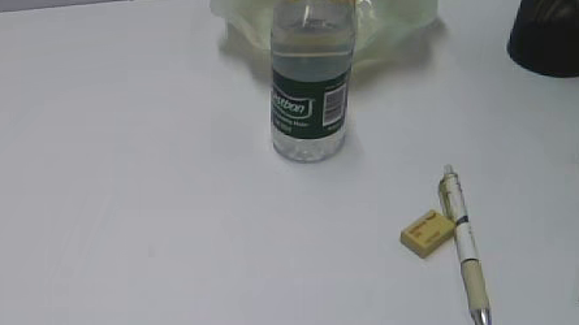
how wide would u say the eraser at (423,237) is Somewhere near 2.2 cm.
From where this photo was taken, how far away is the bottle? Roughly 42.7 cm from the viewpoint.
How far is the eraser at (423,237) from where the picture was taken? Approximately 43.3 cm.
